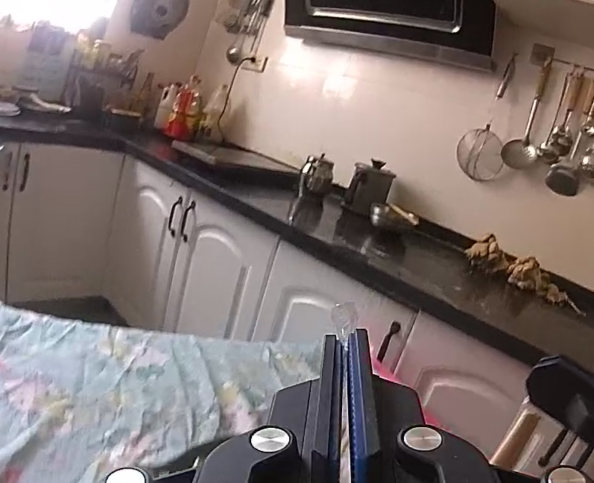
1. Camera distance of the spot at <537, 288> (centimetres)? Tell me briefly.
Roughly 106.4 cm from the viewpoint.
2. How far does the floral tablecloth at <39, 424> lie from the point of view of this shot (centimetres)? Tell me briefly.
It's about 45.4 cm away.
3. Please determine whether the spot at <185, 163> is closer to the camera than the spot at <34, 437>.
No.
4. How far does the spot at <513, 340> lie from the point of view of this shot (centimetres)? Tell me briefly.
Looks like 71.6 cm.
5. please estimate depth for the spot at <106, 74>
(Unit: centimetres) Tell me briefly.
That's 182.5 cm.
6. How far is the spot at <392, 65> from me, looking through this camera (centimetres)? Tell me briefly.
About 150.7 cm.
